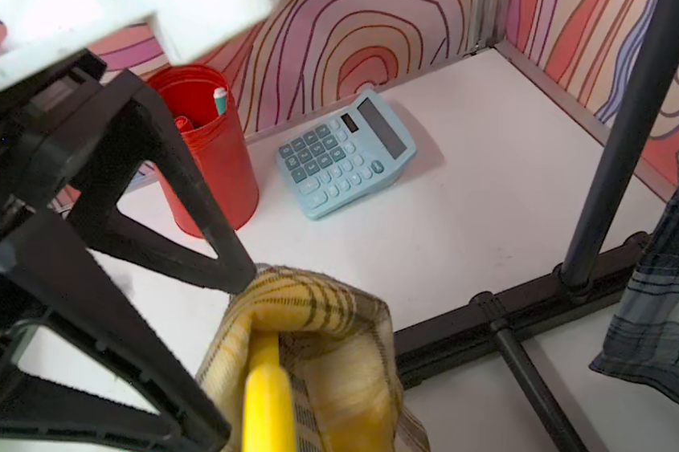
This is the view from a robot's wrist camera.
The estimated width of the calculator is 0.15 m.
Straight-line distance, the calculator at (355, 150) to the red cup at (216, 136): 0.18 m.
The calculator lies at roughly 0.64 m from the camera.
